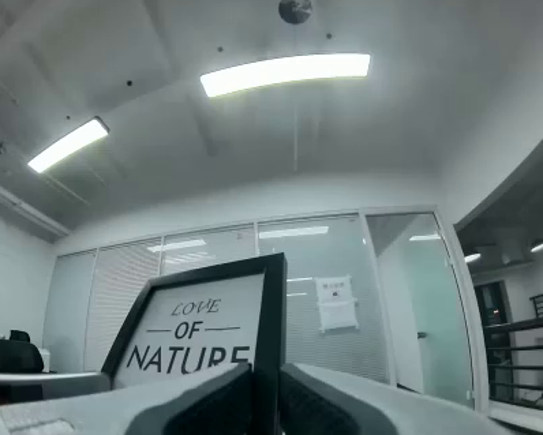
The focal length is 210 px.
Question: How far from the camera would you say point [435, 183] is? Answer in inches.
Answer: 95.7

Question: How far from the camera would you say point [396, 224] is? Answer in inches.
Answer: 93.1

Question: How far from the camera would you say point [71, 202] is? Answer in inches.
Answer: 113.8

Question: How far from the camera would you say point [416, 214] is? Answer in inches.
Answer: 90.3

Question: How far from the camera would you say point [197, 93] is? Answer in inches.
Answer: 91.5

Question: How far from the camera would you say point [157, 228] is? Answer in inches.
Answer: 96.2

